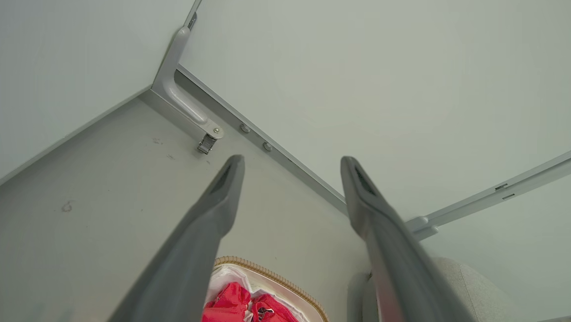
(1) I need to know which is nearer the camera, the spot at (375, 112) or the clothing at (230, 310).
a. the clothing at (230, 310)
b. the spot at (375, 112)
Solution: a. the clothing at (230, 310)
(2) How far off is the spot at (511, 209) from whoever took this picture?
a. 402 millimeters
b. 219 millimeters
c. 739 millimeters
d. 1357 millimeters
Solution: c. 739 millimeters
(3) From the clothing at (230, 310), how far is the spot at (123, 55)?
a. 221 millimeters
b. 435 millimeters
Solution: b. 435 millimeters
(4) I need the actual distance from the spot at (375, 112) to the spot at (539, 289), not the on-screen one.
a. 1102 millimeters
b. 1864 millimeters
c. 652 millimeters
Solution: a. 1102 millimeters
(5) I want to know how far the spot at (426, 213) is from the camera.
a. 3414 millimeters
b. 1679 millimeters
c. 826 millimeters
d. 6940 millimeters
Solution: c. 826 millimeters
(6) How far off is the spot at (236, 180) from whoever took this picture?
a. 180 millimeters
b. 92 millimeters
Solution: b. 92 millimeters
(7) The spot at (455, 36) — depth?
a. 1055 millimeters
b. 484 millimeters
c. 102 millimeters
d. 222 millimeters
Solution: b. 484 millimeters
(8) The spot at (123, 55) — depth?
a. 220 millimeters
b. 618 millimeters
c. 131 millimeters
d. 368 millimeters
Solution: d. 368 millimeters
